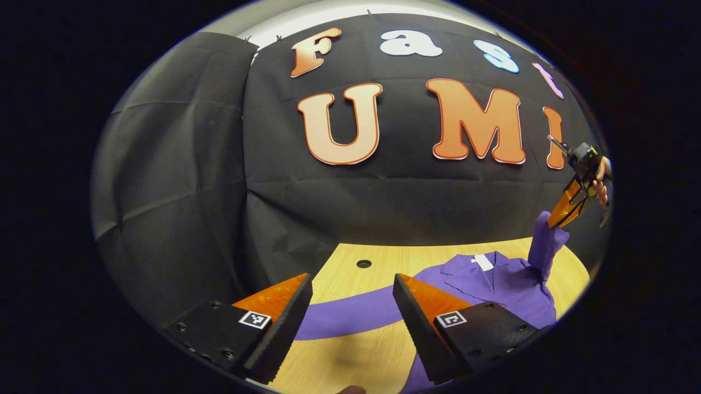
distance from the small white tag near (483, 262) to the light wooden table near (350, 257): 54.2 centimeters
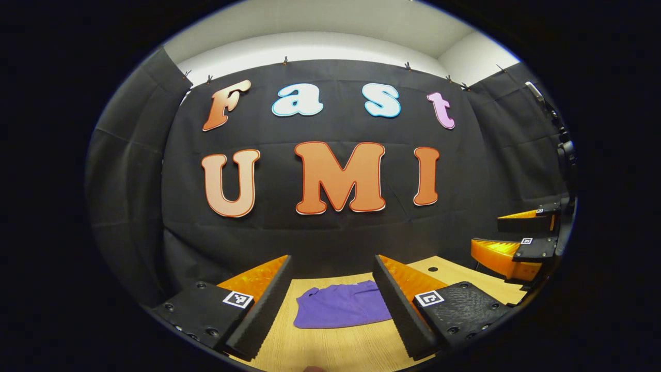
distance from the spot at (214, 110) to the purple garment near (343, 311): 124.9 centimeters
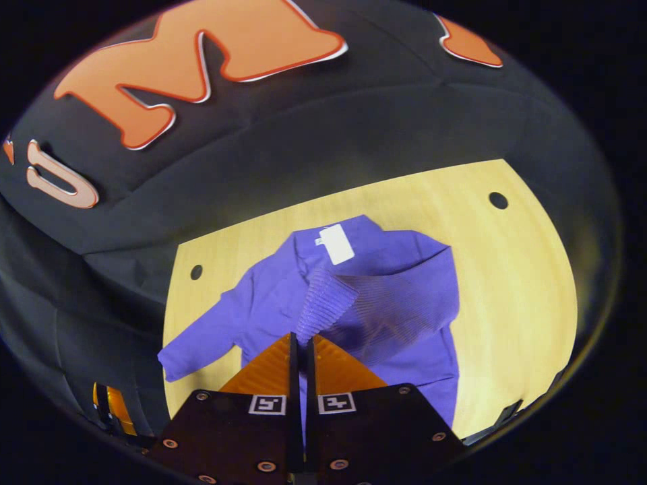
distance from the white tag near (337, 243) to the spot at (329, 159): 20.2 centimeters
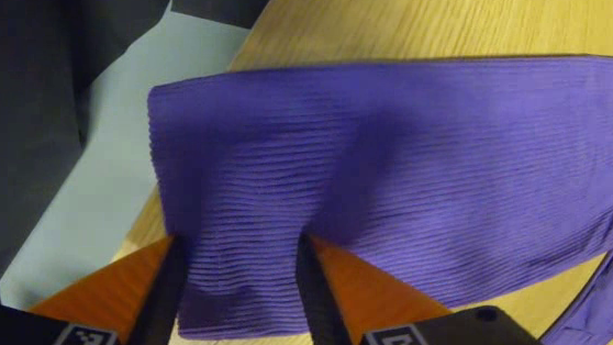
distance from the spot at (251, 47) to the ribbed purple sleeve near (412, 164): 8.2 centimeters
